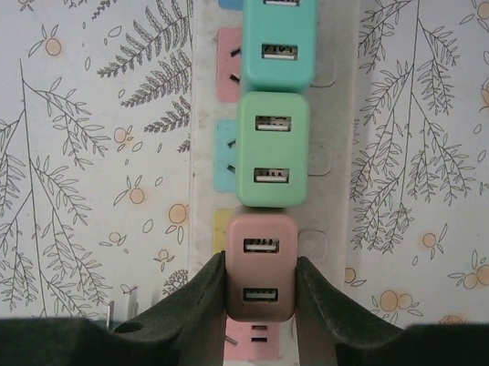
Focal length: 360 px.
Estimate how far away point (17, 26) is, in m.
0.187
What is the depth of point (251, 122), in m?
0.124
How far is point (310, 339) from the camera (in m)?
0.090
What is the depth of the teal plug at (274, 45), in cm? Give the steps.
True span ≈ 2.5 cm
Edge pixels: (243, 45), (315, 46)
Span in pixels = √((315 - 243)² + (46 - 45)²) = 72 px
Depth = focal length · true span / span in pixels = 360 · 2.5 / 72 = 12.5 cm
